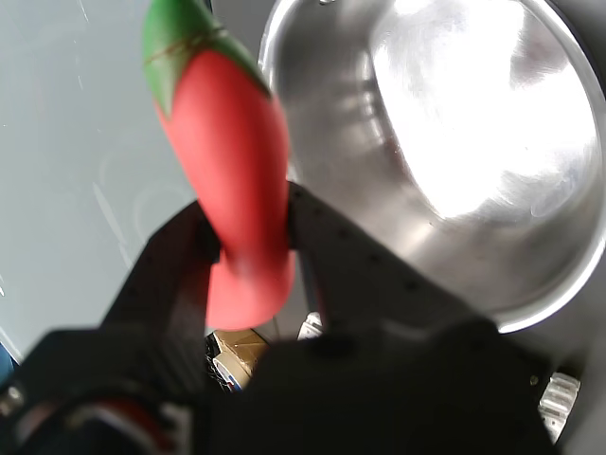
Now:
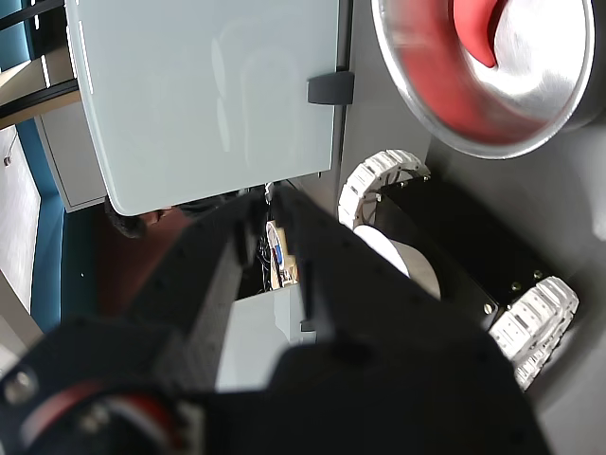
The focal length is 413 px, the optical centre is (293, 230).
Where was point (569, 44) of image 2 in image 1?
[529, 130]
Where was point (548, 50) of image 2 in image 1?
[503, 144]
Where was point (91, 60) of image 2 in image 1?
out of view
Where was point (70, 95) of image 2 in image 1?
out of view
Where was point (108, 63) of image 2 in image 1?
out of view
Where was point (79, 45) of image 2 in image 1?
out of view
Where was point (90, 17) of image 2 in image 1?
out of view
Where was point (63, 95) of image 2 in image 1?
out of view
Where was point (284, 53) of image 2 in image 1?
[175, 203]
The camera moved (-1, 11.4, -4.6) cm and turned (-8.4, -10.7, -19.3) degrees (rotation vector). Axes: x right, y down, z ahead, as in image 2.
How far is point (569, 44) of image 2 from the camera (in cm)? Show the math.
Same point in image 1: (529, 130)
Lens distortion: too large to triangulate
Estimated depth: about 22.4 cm
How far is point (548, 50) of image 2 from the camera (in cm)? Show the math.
Same point in image 1: (503, 144)
Lens distortion: too large to triangulate
Estimated depth: about 24.7 cm
